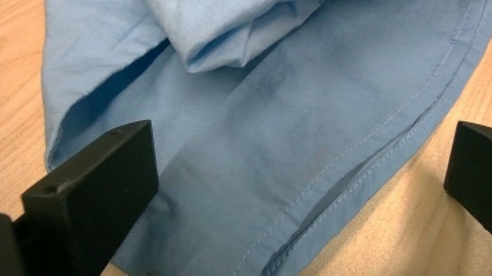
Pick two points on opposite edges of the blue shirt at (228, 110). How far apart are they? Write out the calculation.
Real size ≈ 12.9 cm
Opposite edges: (44, 110), (447, 110)
Apparent size = 447 - 44 = 403 px
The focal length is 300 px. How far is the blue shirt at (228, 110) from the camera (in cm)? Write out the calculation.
Distance = focal length · real size / apparent size = 300 · 12.9 / 403 = 9.6 cm
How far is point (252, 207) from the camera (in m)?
0.090
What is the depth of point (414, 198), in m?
0.094
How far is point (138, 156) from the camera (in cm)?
6.9
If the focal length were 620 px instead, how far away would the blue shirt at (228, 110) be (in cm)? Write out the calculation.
Distance = focal length · real size / apparent size = 620 · 12.9 / 403 = 19.8 cm
